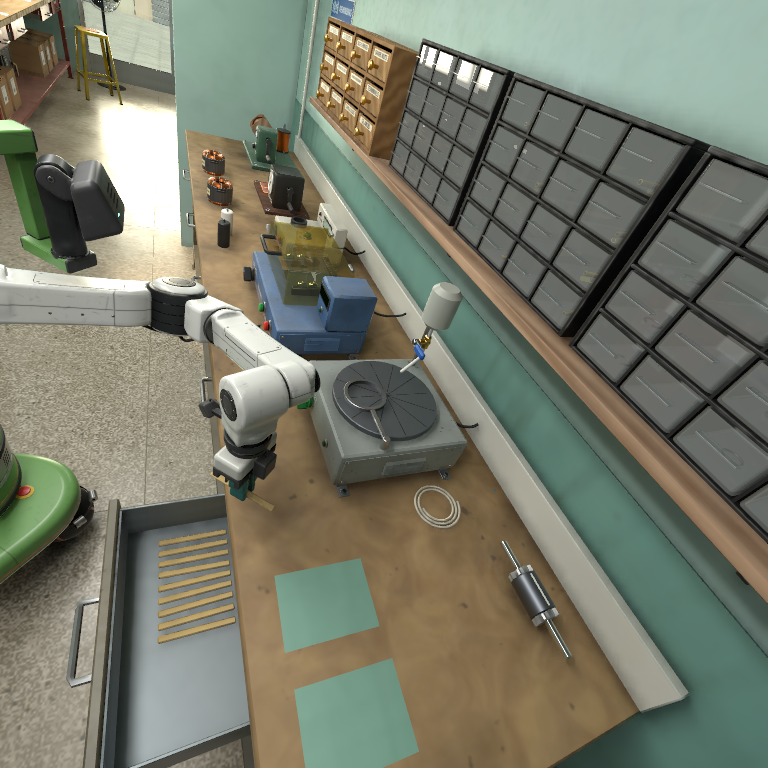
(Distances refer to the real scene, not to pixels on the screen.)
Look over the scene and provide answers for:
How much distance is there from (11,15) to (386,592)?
16.515 feet

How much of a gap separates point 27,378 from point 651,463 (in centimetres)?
236.1

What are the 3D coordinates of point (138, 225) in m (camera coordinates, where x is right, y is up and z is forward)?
(-1.844, 1.190, 3.086)

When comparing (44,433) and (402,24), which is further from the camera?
(44,433)

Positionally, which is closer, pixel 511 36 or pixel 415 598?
pixel 415 598

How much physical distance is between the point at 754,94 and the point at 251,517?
3.372 feet

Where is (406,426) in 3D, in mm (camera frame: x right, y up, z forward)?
(49, -93, 897)

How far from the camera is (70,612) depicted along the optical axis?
50.43 inches

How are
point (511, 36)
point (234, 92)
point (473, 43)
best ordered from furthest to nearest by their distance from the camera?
point (234, 92) → point (473, 43) → point (511, 36)

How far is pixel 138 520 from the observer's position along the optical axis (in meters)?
0.820

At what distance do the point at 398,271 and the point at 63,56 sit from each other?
6970mm

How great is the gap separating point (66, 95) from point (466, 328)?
618.3 centimetres

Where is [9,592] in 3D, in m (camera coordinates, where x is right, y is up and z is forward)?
(-1.162, -0.647, 1.275)

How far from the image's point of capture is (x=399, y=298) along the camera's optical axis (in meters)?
1.440

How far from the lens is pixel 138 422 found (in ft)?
6.055

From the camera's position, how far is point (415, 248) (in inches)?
54.54

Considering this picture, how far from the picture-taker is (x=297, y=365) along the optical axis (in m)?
0.598

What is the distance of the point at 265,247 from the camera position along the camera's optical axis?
1.145 metres

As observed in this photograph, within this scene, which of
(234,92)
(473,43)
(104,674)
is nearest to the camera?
(104,674)

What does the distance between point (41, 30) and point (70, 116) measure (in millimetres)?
2135

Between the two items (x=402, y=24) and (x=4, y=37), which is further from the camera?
(x=4, y=37)

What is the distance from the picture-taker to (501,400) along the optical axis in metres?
1.039

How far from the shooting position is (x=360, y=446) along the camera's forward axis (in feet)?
2.750
